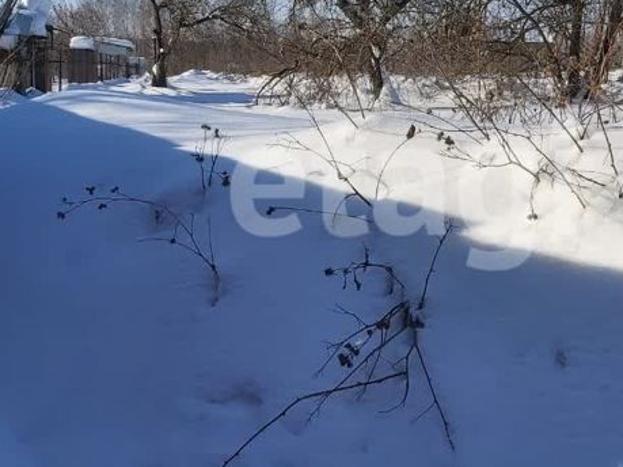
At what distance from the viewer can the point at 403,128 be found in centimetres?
411

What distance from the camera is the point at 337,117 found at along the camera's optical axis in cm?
557

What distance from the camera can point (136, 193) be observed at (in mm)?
3760

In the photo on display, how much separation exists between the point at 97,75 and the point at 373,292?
81.5 feet

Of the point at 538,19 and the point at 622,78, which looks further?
the point at 538,19

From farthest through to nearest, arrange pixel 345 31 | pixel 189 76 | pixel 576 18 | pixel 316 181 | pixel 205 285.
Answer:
1. pixel 189 76
2. pixel 345 31
3. pixel 576 18
4. pixel 316 181
5. pixel 205 285

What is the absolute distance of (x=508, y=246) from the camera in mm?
3033

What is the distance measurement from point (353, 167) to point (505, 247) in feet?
3.29

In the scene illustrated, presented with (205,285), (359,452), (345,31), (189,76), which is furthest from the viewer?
(189,76)

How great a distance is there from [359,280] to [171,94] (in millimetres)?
14174

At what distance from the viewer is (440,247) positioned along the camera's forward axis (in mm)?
3104

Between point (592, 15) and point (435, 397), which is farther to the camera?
point (592, 15)

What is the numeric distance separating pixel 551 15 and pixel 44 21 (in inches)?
447

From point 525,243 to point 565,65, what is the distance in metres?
2.39

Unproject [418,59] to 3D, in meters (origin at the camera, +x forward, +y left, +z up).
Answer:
(6.03, -0.82, 1.33)

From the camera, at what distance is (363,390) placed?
2.60 metres

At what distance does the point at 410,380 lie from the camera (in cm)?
259

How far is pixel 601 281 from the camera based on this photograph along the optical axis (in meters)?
2.65

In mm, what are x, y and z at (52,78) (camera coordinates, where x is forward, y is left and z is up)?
(16431, 5056, 3078)

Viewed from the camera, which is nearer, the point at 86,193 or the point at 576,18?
the point at 86,193

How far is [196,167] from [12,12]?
467 inches

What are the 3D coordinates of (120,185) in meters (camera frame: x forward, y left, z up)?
(3.83, 0.87, 0.23)

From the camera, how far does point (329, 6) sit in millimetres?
13167
